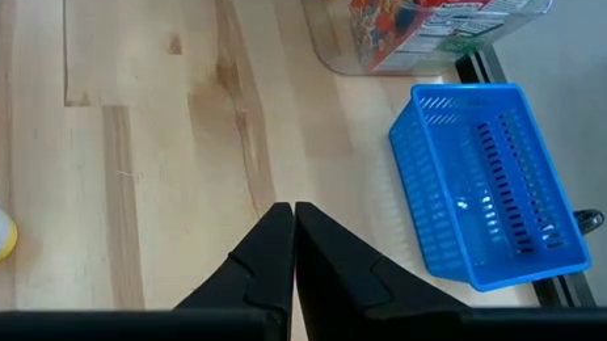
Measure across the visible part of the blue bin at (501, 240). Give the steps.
Actual size ~ 11.5 cm
Edges: (409, 203), (550, 163)
Apparent size = sqrt((550 - 409)**2 + (203 - 163)**2) = 147 px
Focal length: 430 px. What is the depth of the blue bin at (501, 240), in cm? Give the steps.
Depth = focal length * actual size / apparent size = 430 * 11.5 / 147 = 33.6 cm
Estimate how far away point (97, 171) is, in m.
0.29
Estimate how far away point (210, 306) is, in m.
0.06
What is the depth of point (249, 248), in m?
0.08
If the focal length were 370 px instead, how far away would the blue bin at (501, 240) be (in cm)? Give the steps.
Depth = focal length * actual size / apparent size = 370 * 11.5 / 147 = 28.9 cm
